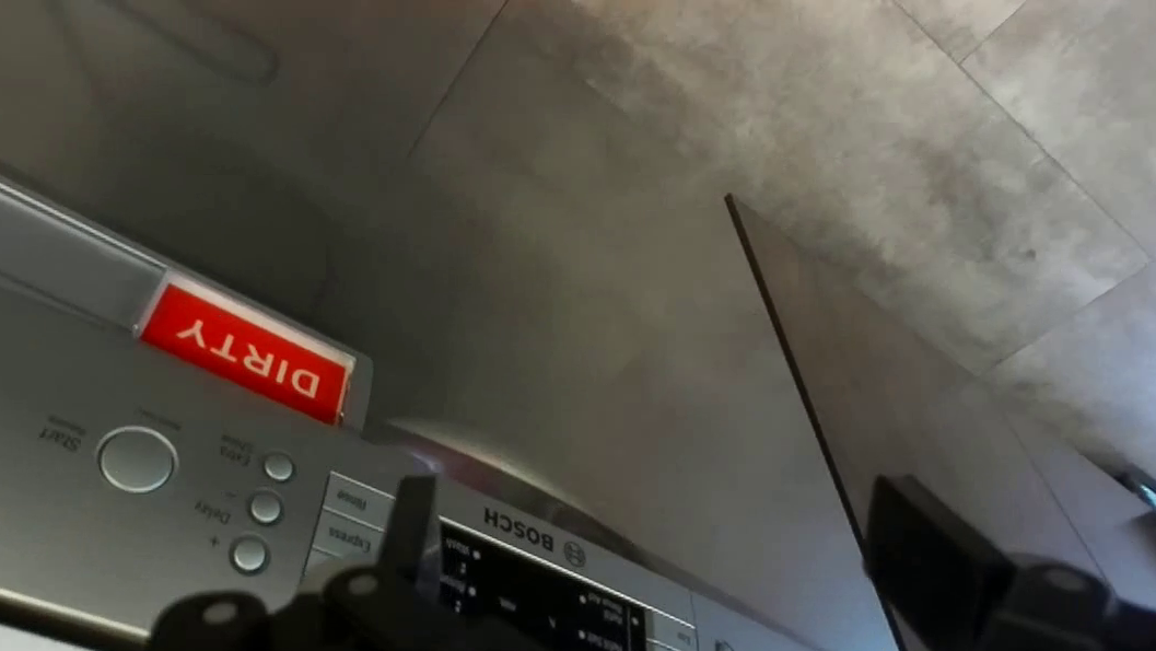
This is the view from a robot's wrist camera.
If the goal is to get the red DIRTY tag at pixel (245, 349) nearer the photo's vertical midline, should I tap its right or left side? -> left
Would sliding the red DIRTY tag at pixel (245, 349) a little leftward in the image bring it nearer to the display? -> no
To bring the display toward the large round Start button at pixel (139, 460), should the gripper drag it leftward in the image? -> yes
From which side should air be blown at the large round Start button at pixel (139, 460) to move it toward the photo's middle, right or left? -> left
